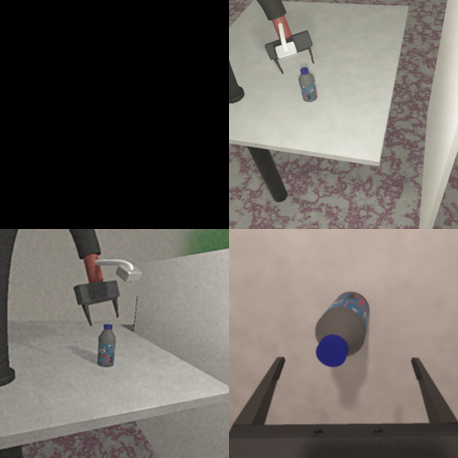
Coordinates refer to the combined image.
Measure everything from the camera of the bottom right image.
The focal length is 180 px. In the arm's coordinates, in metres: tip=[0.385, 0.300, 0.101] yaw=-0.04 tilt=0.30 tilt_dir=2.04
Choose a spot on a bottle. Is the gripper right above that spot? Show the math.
Bottle: at (342, 329)
Going straight down, the gripper lands at: (354, 338)
Error right in the picture ≈ -0.012 m
Error up in the picture ≈ 0.012 m
Picture right, in the arm's axes = (cos(yaw), sin(yaw)) = (cos(-0.04), sin(-0.04)) = (0.999, -0.040)
Picture up, in the arm's axes = (-sin(yaw), cos(yaw)) = (0.040, 0.999)
Move = error right × picture right + error up × picture up = -0.012 × (0.999, -0.040) + 0.012 × (0.040, 0.999) = (-0.012, 0.012) m
Target = tip + move = (0.385, 0.300) + (-0.012, 0.012) = (0.373, 0.312) m
Distance to move = √((-0.012)² + 0.012²) = 0.017 m
Lined up (within 0.02 m)? 0.017 < 0.02, so yes
